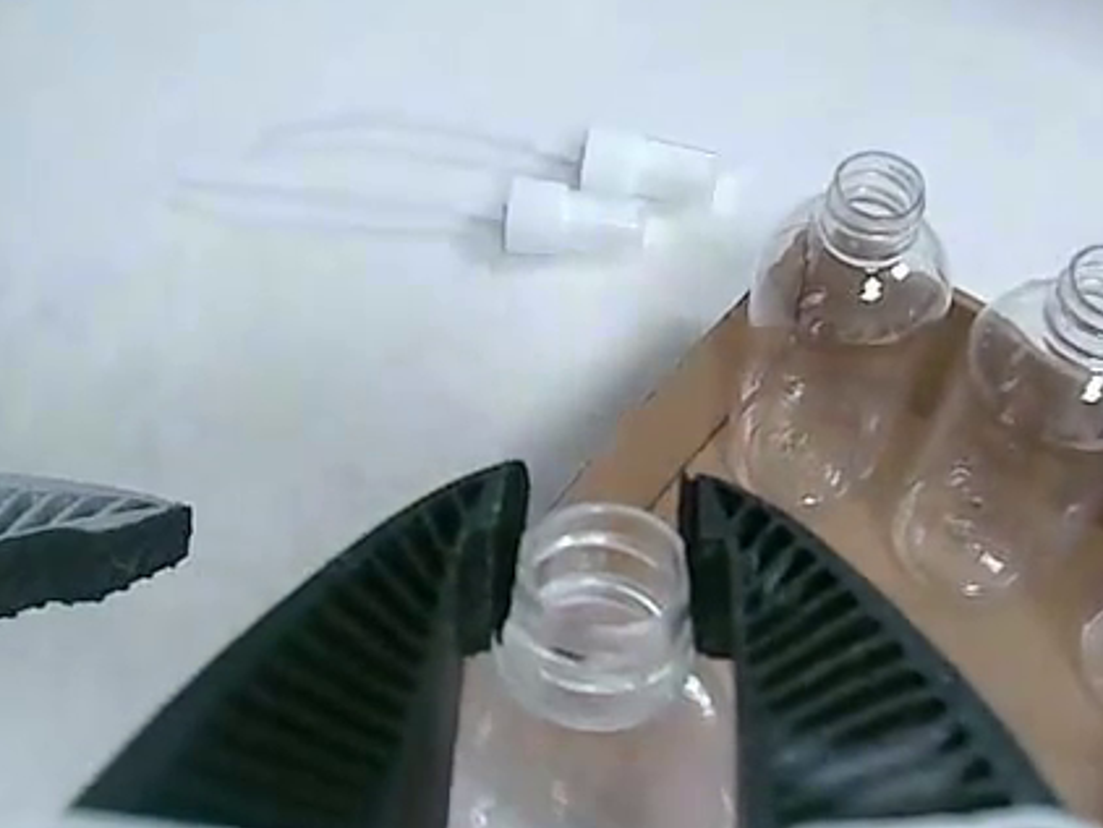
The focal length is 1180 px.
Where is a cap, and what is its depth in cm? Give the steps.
Pixel: (550, 220)
Edges: (505, 216), (644, 216)
Size in pixels = 644 − 505 = 139 px
Real size ≈ 5.1 cm
Depth = focal length × real size / size in pixels = 1180 × 5.1 / 139 = 43.3 cm
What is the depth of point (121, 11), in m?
0.484
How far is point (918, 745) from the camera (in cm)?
8.9
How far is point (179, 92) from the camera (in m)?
0.459
